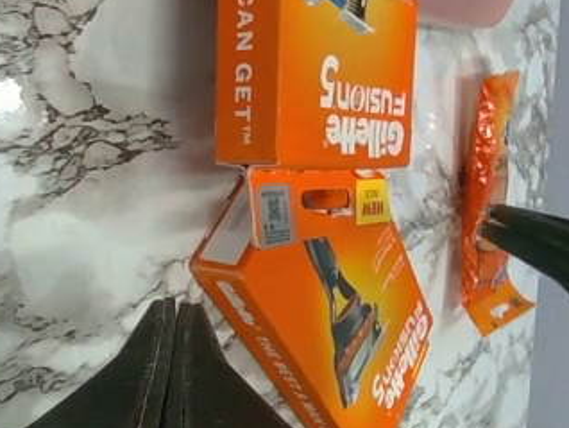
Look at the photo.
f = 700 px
Q: What distance separates the surface at (478, 88) from the camera? Give it in centimetres. Number only.
A: 52.4
Q: Compare the depth of the surface at (528, 339) and the surface at (206, 115). Which is farther?
A: surface at (528, 339)
Q: Camera-to-surface at (560, 346) range? Give it in centimetres. Number only.
A: 76.7
